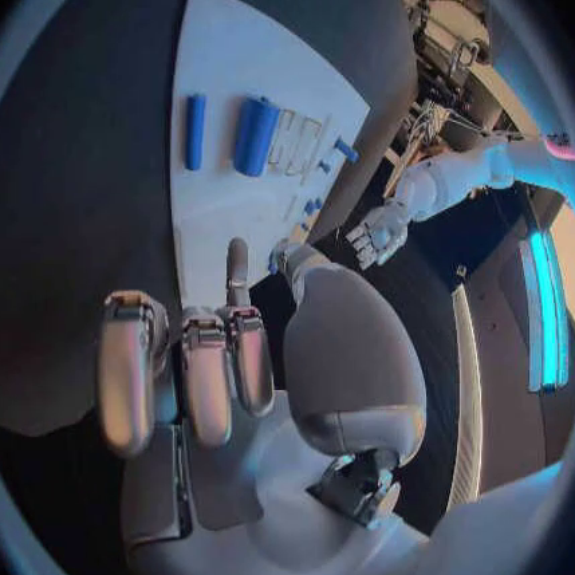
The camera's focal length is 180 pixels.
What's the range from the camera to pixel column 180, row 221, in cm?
It's about 16.1 cm away.
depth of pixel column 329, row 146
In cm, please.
It's 28.2 cm away.
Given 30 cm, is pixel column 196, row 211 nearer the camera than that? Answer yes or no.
yes
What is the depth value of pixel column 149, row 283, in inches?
It's about 7.0 in away.
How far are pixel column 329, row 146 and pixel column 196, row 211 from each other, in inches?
Looks like 9.7 in.
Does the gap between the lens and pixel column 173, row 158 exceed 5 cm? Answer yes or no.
yes
